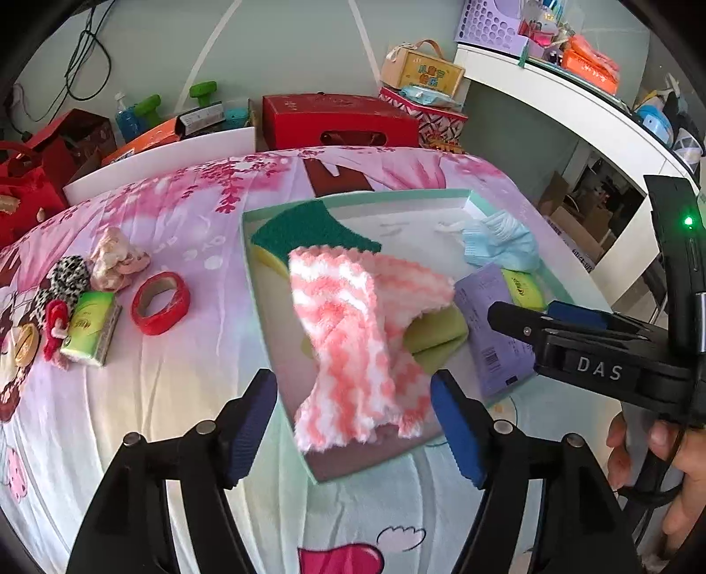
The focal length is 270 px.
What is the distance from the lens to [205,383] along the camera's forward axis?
164mm

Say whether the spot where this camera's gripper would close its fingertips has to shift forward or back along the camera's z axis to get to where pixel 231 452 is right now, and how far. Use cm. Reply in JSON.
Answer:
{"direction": "back", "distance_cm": 6.5}

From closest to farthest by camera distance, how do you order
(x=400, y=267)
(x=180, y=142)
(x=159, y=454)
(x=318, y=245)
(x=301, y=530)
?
1. (x=159, y=454)
2. (x=301, y=530)
3. (x=400, y=267)
4. (x=318, y=245)
5. (x=180, y=142)

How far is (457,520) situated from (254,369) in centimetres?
17.6

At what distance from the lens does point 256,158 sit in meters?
0.36

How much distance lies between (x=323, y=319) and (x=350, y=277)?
0.100ft

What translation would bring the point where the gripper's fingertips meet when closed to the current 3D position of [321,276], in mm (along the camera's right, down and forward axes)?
(-15, -48, 5)

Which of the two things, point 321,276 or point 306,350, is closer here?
point 321,276

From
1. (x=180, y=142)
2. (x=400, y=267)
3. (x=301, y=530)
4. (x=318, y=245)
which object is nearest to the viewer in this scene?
(x=301, y=530)

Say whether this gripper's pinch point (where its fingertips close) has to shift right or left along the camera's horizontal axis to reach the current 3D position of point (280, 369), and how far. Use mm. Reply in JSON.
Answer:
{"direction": "left", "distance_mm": 49}

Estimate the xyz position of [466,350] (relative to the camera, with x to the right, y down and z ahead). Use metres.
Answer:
(0.091, 0.038, 0.201)

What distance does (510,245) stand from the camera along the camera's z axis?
0.22m

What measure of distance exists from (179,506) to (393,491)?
139 mm

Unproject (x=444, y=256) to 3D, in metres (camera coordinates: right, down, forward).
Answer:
(0.097, -0.049, 0.269)

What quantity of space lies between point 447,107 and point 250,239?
0.68 m

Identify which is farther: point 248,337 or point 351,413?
point 248,337

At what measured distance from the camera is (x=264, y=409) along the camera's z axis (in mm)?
96

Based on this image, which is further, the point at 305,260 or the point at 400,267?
the point at 400,267

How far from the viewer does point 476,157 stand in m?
0.50

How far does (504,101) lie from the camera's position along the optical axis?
2.442 feet

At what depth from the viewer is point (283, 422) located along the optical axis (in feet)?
0.52

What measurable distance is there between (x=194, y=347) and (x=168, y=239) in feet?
0.47

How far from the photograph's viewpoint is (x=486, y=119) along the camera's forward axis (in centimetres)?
80.7

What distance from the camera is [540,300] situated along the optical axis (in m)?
0.22

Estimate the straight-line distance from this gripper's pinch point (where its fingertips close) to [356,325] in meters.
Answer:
0.03

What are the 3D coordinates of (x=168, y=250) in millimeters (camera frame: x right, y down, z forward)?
(-190, -55, 230)

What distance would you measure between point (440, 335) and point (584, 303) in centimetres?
26.7
